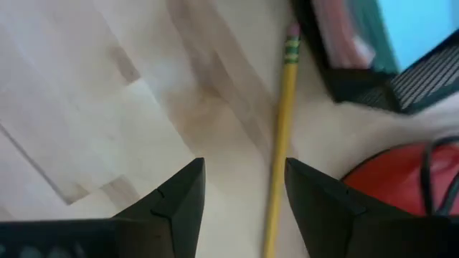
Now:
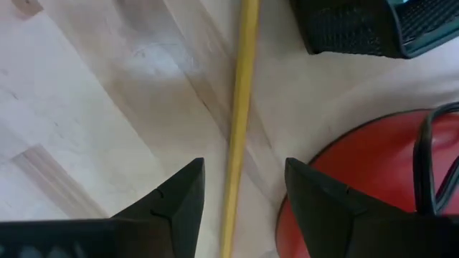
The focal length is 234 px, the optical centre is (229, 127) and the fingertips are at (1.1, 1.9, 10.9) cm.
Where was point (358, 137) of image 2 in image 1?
[373, 165]
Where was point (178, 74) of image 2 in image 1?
[233, 118]
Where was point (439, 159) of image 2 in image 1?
[439, 180]
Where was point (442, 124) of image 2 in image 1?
[440, 153]
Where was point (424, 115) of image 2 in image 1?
[424, 146]
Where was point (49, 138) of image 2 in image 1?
[131, 170]
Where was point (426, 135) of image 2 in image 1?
[426, 160]
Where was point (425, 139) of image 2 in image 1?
[426, 163]
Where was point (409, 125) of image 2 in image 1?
[413, 154]
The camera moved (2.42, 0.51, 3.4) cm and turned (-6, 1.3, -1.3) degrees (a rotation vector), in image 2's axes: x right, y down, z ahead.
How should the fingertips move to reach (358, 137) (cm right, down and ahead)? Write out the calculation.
Same point in image 1: (373, 165)
Lens distortion: small
Corrected for the turn = (373, 165) rotated by (6, -1.3, 1.3) degrees = (364, 143)
Shift in x = 364 - 358 = 6 px, too small to triangulate
Depth by eye ≈ 12.1 cm
Right of the camera ≈ 6.8 cm
Down from the camera ≈ 0.6 cm
From the fingertips = (right, down, depth) - fingertips = (6.8, 0.6, 12.1) - (1.1, 1.9, 10.9) = (5.7, -1.3, 1.2) cm
Would closing now pinch that exact spot? no
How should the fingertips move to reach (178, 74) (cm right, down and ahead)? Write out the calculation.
Same point in image 1: (233, 118)
Lens distortion: small
Corrected for the turn = (233, 118) rotated by (6, -1.3, 1.3) degrees = (228, 93)
Shift in x = 228 - 178 = 50 px
Pixels from centre = 228 - 229 = -1 px
Depth = (focal length · move right - pixels from centre · move ahead) / shift = (234 · 2.42 - (-1) · 3.4) / 50 = (566.28 - (-3.4)) / 50 = 569.68 / 50 = 11.4 cm
Right of the camera = (x - centre x) · depth / focal length = (178 - 229) · 11.4 / 234 = -2.5 cm
Down from the camera = (y - centre y) · depth / focal length = (74 - 127) · 11.4 / 234 = -2.6 cm
From the fingertips = (right, down, depth) - fingertips = (-2.5, -2.6, 11.4) - (1.1, 1.9, 10.9) = (-3.6, -4.5, 0.5) cm
Would closing now pinch that exact spot? no
